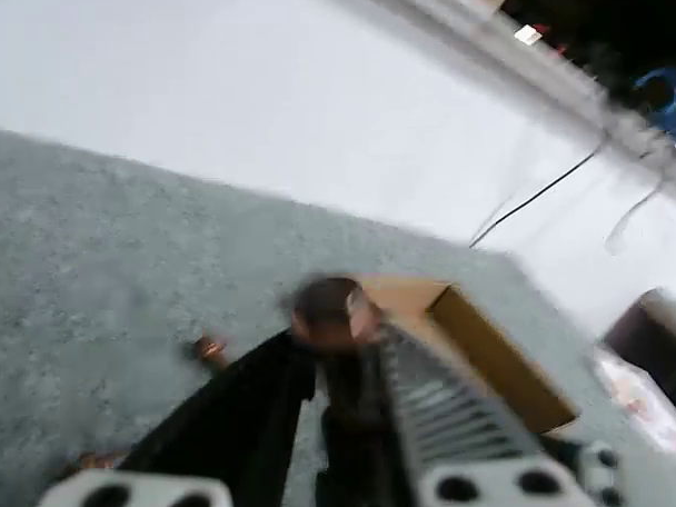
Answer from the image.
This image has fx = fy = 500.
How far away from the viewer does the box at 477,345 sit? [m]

0.429

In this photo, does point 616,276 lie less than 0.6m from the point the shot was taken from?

No

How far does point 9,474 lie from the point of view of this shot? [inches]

7.4

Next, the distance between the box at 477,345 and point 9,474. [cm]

34.2

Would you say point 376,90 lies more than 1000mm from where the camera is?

No

